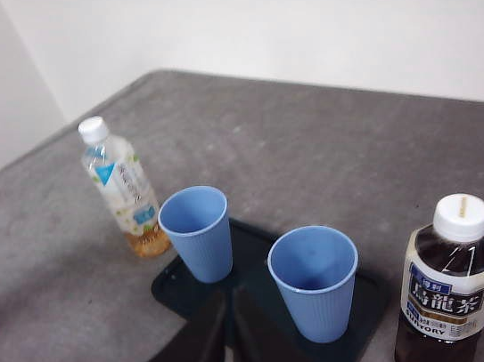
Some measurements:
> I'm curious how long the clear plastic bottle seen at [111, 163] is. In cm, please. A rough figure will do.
About 21 cm
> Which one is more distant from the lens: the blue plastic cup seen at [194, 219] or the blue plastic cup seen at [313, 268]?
The blue plastic cup seen at [194, 219]
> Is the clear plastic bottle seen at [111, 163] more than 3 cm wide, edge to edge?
Yes
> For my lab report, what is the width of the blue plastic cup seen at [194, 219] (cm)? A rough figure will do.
About 7 cm
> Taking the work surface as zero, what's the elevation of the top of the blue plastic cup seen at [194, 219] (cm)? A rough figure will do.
About 10 cm
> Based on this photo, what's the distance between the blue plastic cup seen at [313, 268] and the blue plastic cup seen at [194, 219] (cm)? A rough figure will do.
About 16 cm
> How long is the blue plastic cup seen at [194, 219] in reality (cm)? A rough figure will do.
About 12 cm
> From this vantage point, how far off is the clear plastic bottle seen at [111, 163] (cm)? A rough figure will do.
About 47 cm
